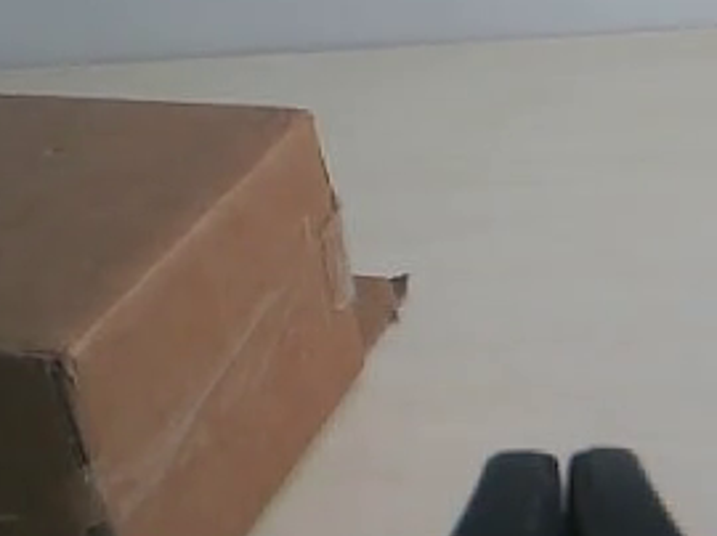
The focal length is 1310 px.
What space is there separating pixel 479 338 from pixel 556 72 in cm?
22.0

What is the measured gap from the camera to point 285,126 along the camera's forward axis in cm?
40.7

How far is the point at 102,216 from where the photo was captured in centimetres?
37.9

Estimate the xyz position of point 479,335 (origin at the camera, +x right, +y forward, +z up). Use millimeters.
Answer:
(44, 476, -25)

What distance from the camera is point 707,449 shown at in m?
0.40

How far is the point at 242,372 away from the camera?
1.300 ft

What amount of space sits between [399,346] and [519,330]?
44 mm

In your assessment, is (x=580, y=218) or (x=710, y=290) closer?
(x=710, y=290)

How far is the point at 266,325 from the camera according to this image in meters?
0.41

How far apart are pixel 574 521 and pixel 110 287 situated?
10.17 inches

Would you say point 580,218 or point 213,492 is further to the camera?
point 580,218

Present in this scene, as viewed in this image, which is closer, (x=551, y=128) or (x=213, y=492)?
(x=213, y=492)

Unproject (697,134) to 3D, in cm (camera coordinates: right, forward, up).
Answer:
(15.0, 56.8, 5.9)

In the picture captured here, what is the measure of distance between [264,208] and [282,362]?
5.2 cm

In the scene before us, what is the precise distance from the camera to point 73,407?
13.10 inches

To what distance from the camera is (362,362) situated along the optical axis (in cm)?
47.4

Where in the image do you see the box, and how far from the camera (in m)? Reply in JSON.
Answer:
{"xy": [22, 356], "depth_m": 0.329}

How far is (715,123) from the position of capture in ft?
1.88
